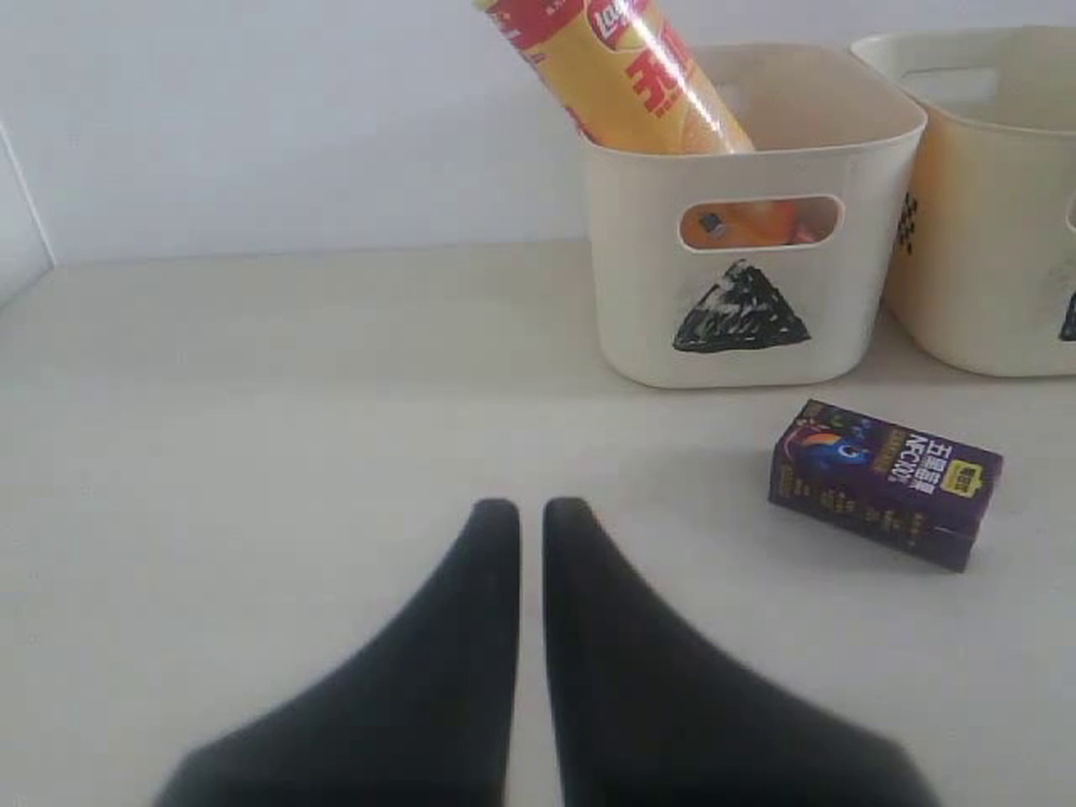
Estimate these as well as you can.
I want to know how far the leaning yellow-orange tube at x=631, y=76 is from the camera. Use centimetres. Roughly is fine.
about 42 cm

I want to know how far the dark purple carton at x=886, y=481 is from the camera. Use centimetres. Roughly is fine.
about 36 cm

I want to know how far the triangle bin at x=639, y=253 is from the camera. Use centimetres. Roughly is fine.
about 44 cm

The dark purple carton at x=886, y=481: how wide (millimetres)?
about 55 mm

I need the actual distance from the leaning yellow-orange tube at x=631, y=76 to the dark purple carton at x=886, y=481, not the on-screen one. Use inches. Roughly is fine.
about 9 in

